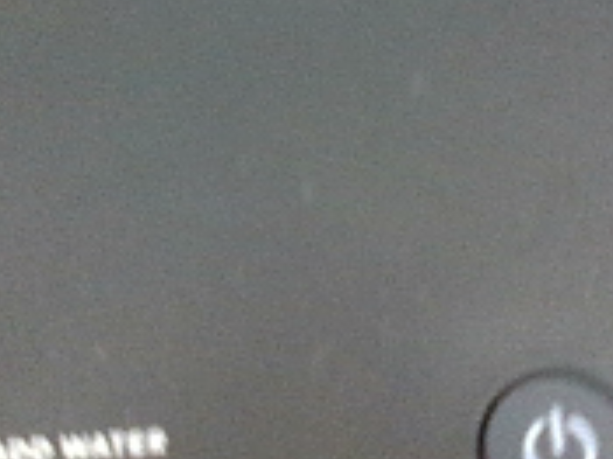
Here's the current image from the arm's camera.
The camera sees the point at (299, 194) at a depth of 9.6 centimeters.
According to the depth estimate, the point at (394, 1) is 10.4 centimeters from the camera.
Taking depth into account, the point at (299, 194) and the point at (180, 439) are 2.3 centimeters apart.
